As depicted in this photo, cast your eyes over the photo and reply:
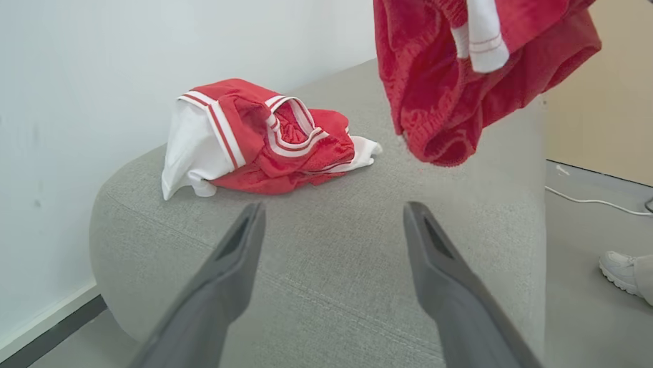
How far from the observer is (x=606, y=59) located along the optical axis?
1284 mm

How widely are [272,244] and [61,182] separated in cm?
39.3

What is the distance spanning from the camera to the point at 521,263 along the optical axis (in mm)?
362

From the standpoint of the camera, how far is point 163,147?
50.1 centimetres

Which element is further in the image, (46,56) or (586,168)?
(586,168)

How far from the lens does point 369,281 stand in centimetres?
32.8

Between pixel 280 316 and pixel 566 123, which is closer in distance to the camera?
pixel 280 316

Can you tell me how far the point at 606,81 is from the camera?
1.318m

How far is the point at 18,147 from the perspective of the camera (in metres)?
0.466

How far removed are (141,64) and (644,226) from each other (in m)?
1.529

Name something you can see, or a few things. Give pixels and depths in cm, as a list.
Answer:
- grey seat (331, 272): 33.7 cm

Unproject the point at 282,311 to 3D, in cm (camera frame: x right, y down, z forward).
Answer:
(-4.3, 12.5, 33.4)

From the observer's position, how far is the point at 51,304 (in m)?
0.557

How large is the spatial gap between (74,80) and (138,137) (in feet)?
0.459

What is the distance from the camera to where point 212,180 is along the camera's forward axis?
393 millimetres

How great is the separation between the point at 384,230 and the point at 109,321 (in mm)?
552

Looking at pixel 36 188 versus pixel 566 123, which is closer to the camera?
pixel 36 188

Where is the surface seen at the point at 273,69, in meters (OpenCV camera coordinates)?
(-0.133, -0.292, 0.902)
